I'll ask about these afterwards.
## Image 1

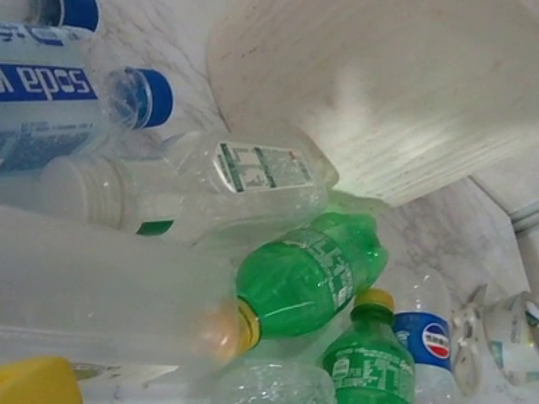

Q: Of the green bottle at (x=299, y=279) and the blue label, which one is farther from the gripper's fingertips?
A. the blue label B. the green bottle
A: A. the blue label
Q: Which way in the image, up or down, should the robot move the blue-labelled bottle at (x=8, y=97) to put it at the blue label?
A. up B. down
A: B. down
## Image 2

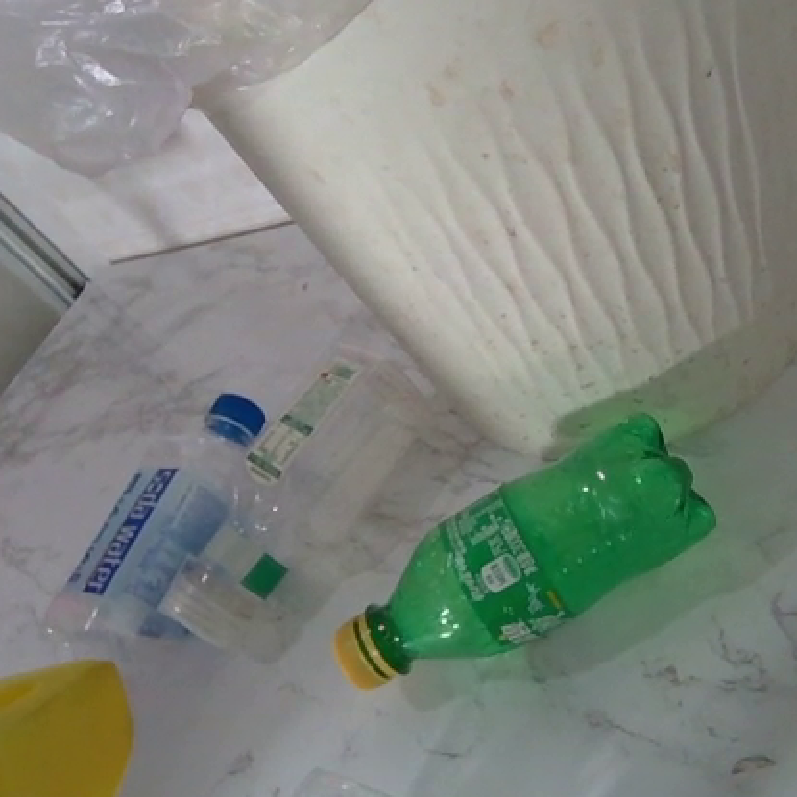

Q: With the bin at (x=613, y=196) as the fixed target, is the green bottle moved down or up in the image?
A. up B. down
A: A. up
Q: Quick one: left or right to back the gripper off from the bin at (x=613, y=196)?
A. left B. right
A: A. left
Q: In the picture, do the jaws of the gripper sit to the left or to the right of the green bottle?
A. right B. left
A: B. left
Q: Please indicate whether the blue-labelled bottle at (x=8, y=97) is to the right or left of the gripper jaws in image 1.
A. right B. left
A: B. left
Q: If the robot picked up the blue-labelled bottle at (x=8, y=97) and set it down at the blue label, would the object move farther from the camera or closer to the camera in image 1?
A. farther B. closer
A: A. farther
